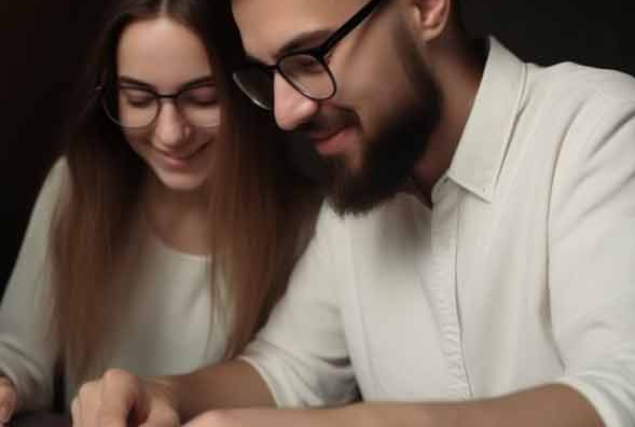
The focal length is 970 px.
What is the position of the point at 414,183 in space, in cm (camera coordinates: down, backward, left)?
(-2, -76, -8)

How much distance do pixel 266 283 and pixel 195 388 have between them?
0.13 metres

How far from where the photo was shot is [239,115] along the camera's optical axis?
0.80 meters

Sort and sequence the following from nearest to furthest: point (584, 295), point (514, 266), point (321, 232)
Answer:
point (584, 295) < point (514, 266) < point (321, 232)

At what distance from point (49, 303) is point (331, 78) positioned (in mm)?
385

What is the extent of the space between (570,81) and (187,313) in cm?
40

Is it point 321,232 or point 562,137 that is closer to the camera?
point 562,137

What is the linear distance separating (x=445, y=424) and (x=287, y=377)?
342 millimetres

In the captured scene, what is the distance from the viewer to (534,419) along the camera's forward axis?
18.7 inches

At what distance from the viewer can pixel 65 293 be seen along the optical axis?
856mm

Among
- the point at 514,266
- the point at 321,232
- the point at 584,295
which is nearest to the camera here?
the point at 584,295

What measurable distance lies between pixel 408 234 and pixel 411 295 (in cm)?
5

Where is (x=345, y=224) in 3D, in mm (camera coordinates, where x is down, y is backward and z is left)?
(9, -791, -23)

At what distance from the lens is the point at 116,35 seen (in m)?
0.82

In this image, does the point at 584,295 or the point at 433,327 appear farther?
the point at 433,327

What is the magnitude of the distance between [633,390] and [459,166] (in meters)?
0.24

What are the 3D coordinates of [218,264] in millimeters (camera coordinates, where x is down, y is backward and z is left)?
(46, -859, 88)

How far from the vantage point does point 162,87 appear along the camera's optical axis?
78 centimetres

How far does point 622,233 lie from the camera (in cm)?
57

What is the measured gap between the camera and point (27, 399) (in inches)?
31.3

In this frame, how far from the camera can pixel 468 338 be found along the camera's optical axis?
0.71 meters

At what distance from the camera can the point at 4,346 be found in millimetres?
836
